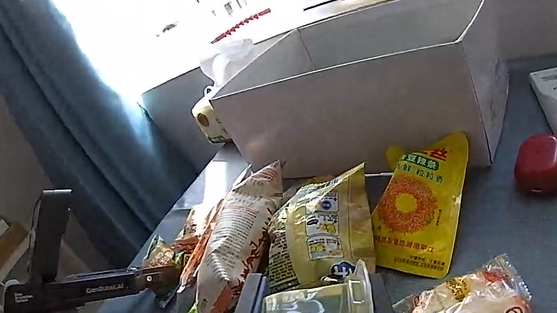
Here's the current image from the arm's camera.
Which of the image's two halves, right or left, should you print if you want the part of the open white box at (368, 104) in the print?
right
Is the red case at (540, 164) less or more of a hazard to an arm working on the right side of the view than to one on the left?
more
